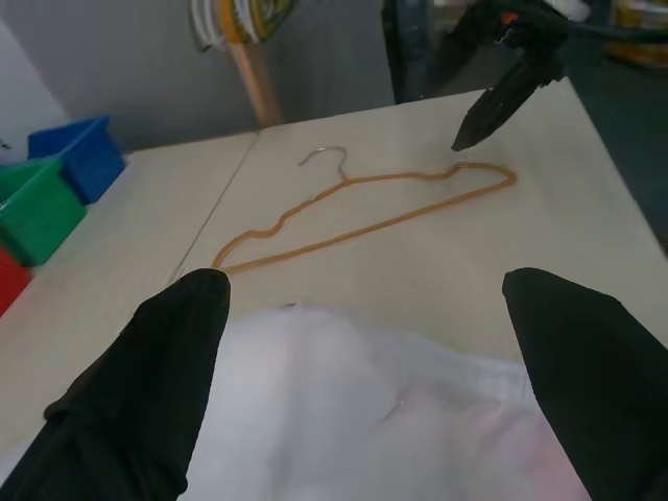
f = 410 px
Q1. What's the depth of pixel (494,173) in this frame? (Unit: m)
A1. 0.38 metres

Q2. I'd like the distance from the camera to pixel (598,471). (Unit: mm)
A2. 69 millimetres

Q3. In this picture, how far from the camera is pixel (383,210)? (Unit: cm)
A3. 38 centimetres

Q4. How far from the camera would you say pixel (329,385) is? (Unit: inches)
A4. 9 inches

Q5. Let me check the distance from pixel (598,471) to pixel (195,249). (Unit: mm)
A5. 398 millimetres

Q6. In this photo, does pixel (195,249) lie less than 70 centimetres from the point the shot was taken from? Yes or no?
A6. yes

